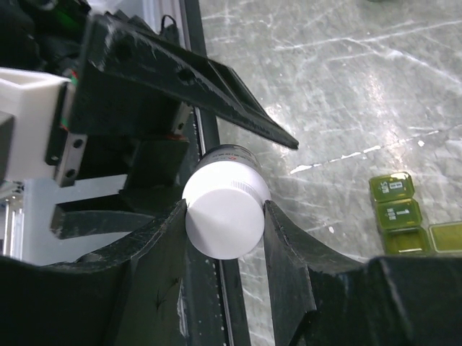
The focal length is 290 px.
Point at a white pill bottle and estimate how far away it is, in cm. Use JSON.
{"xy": [227, 191], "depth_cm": 13.2}
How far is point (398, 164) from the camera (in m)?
0.328
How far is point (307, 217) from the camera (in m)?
0.363
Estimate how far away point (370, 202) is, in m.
0.333
